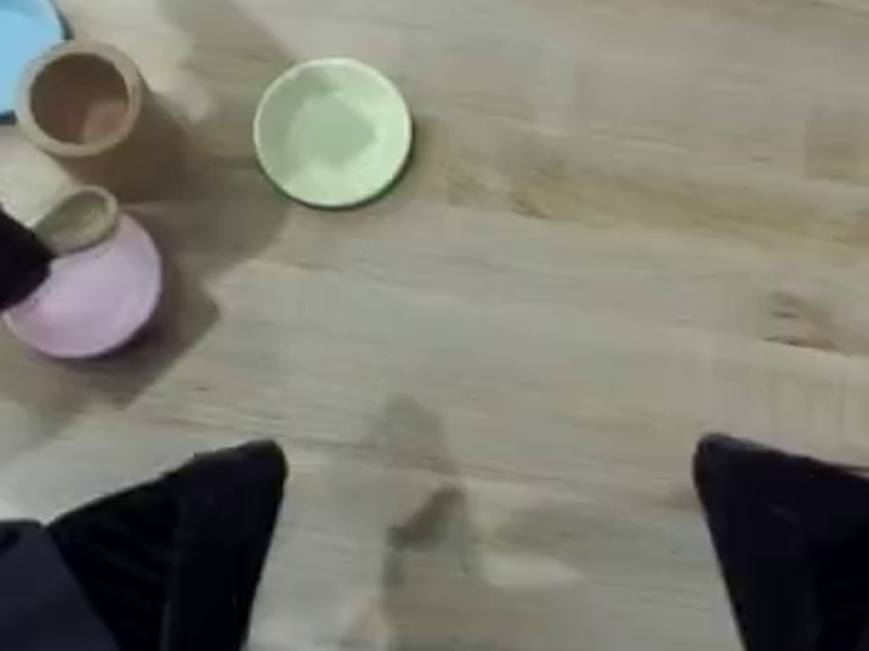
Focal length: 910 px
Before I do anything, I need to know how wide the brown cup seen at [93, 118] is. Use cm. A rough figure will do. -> 5 centimeters
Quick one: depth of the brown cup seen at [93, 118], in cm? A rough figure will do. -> 45 centimeters
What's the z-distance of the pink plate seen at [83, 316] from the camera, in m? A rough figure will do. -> 0.45 meters
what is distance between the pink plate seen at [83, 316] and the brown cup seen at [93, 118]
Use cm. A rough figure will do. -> 10 centimeters
